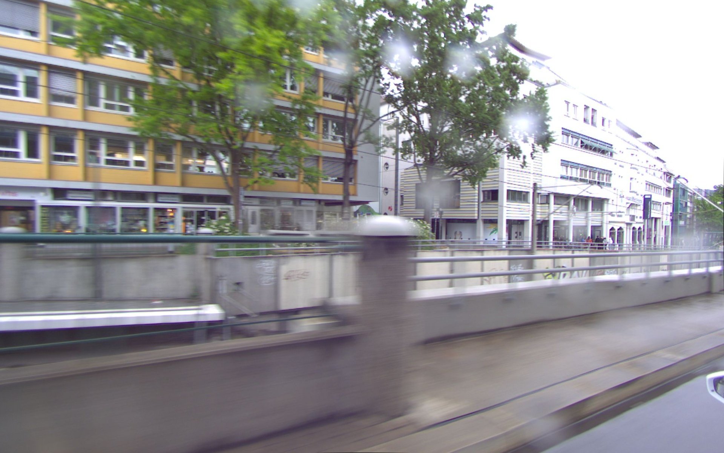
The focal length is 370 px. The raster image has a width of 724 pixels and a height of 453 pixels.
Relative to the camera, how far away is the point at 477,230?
39.5 metres

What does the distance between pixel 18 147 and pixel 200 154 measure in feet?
40.3

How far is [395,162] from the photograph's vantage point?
49.9m

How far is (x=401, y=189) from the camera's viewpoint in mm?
48665

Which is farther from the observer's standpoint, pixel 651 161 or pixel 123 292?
pixel 651 161

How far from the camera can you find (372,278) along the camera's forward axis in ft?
8.72

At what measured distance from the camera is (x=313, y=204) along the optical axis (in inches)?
1208

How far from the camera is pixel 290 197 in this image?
30.1 metres

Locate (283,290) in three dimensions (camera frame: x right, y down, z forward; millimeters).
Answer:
(-2705, 1944, 12282)

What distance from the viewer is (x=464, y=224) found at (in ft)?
135

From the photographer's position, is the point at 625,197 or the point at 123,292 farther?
the point at 625,197

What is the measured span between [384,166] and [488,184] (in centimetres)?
1752

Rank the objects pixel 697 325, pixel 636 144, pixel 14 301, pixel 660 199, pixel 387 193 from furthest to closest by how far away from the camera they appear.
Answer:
pixel 660 199 > pixel 636 144 > pixel 387 193 > pixel 14 301 > pixel 697 325

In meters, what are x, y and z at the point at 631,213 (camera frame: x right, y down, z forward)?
(43.77, -2.46, 60.88)

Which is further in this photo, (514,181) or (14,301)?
(514,181)

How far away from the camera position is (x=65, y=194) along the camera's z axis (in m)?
22.2

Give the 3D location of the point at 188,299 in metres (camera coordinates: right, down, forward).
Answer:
(-5.48, 2.10, 11.53)

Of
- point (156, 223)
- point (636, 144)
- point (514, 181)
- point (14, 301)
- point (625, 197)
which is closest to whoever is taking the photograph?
point (14, 301)

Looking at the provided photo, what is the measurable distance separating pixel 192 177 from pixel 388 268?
2620cm

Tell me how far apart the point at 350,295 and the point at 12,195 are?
20.8m

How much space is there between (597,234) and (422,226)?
118 ft

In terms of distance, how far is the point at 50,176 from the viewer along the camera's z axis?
2156 cm

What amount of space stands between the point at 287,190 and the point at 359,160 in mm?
6984
